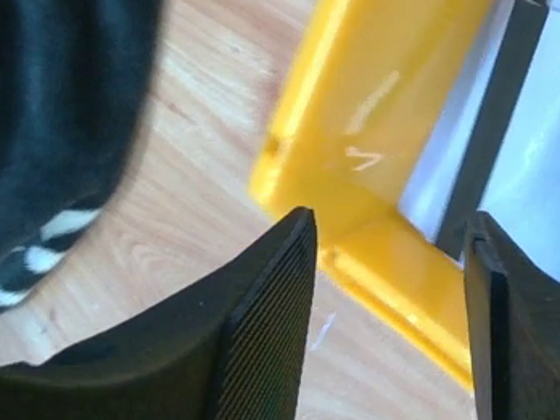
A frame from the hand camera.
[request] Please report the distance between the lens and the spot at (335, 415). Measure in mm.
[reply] 296 mm
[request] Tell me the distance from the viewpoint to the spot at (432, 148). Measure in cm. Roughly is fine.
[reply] 23 cm
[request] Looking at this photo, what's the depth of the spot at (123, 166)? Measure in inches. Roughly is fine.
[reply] 14 in
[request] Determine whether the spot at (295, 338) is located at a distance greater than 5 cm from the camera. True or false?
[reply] true
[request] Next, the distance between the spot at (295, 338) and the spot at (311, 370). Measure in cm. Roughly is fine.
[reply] 18 cm
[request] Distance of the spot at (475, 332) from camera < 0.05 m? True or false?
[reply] false
